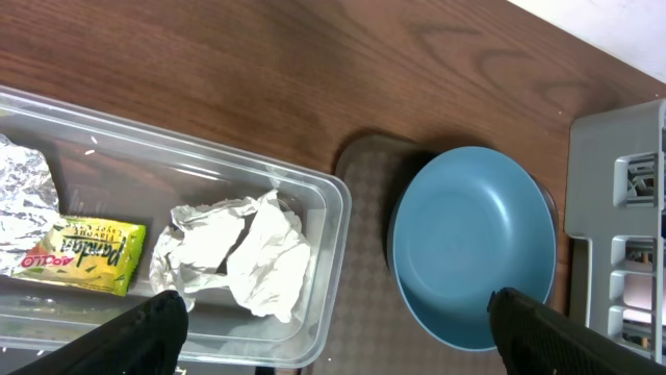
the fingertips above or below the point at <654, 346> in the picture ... Above
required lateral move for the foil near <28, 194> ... Left
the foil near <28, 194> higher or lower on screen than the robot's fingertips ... Higher
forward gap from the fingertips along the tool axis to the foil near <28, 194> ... 15.0 cm
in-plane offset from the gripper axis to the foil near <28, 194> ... Left: 22.8 cm / down: 4.1 cm
